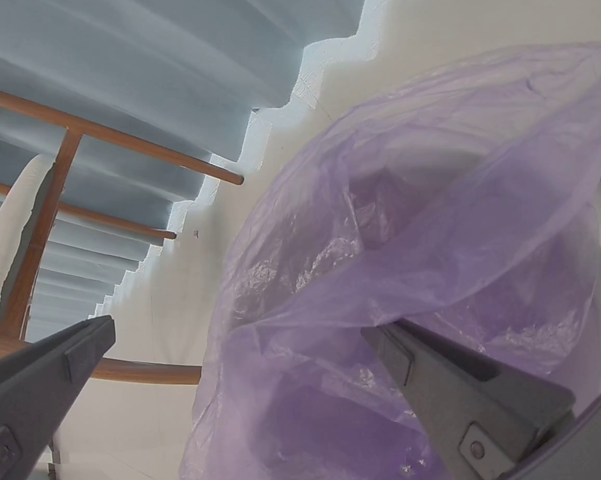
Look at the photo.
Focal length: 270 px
Looking at this photo, would you say the spot at pixel column 129, row 424 is nearer to the camera than the spot at pixel column 112, row 146?
No
What's the camera depth reading for the spot at pixel column 121, row 235? Answer in centimeters. Number only.
69.0
please estimate depth for the spot at pixel column 52, row 307
Answer in centimeters. Number only.
105.6
what depth is the spot at pixel column 176, row 143 at
Answer in centimeters. Number only.
52.2
depth from camera for the spot at pixel column 12, row 84
Answer in centimeters. Number only.
24.4
is the spot at pixel column 50, row 213 further away than 17 cm from cam
Yes
